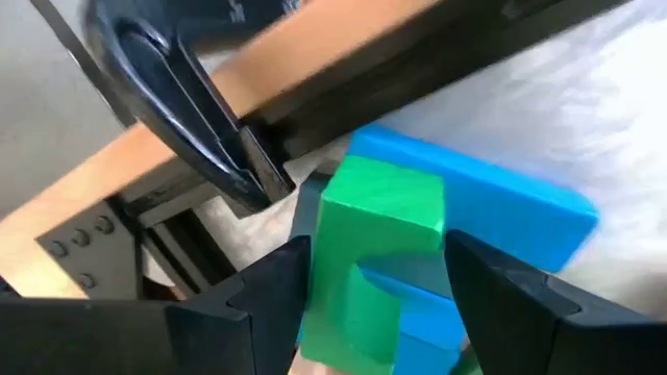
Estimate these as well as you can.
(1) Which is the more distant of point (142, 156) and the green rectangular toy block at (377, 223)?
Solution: Point (142, 156) is deeper.
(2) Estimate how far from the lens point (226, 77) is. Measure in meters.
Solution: 0.101 meters.
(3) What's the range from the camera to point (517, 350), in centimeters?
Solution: I'd say 6.8 centimeters.
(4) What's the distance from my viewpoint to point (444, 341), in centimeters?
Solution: 11.9 centimeters from the camera.
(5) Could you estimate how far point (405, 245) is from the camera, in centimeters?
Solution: I'd say 8.8 centimeters.
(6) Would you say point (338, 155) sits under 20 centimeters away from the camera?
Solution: Yes
